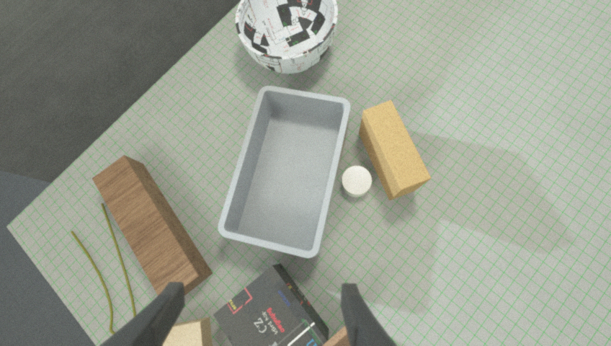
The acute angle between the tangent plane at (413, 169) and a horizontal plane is 0°.
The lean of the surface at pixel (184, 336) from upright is 90°.
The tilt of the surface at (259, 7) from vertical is 14°.
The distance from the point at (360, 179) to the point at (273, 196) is 5 in.
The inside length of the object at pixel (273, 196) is 8 in.
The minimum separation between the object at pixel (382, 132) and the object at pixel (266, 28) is 5 in.
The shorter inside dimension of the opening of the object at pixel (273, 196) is 5 in.
